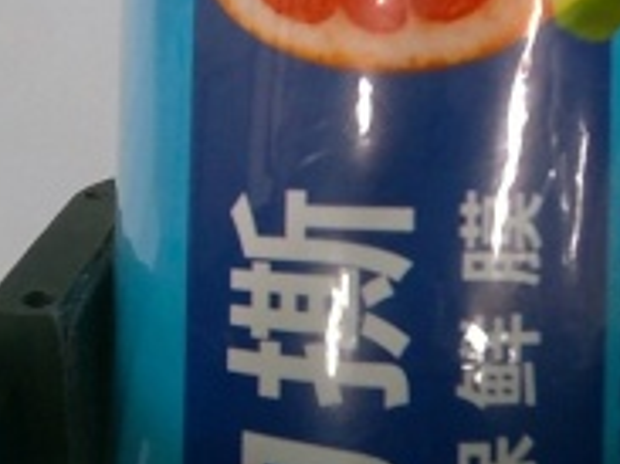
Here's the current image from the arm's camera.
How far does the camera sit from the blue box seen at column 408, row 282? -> About 0.058 metres from the camera.
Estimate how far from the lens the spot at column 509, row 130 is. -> It's roughly 0.056 metres from the lens.
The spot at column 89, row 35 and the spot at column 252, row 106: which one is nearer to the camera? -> Looks like the spot at column 252, row 106.
